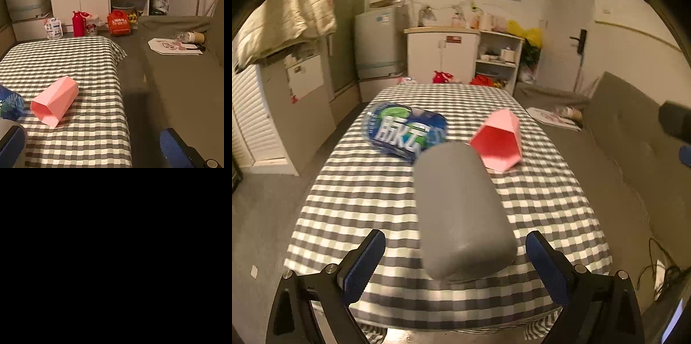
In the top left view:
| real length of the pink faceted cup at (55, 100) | 10.8 cm |
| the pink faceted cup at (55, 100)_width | 5.9 cm |
